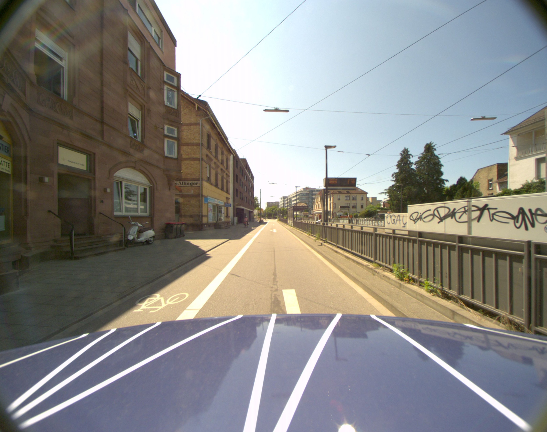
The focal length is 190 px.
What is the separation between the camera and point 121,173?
936 centimetres

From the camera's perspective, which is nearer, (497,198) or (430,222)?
(430,222)

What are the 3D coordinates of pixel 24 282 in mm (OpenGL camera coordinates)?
(-5792, -1497, -4450)

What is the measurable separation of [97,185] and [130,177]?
2222 millimetres

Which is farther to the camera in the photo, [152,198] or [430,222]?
[152,198]

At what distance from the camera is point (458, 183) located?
1414 inches

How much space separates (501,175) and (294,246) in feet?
178

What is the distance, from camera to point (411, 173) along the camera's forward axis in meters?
39.7

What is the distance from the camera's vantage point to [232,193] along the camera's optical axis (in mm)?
35241

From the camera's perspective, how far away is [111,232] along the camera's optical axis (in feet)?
28.0

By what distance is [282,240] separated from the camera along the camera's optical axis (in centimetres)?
1274

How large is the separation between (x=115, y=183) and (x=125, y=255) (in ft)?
12.8

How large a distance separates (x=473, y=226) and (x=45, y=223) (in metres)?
10.4

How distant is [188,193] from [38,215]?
563 inches

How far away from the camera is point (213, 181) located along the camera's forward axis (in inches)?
921

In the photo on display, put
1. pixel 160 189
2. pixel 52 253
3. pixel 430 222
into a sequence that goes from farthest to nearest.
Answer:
pixel 160 189 > pixel 52 253 > pixel 430 222

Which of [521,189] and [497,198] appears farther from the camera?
[497,198]

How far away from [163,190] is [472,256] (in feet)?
46.8

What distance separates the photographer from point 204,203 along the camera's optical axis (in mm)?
20210

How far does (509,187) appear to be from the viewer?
20.0 metres

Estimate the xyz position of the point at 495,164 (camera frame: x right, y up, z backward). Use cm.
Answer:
(4535, 1111, -3947)

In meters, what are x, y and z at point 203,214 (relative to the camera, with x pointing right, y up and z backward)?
(-7.41, 0.35, -20.12)

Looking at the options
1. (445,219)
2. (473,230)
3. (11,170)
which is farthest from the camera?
(11,170)
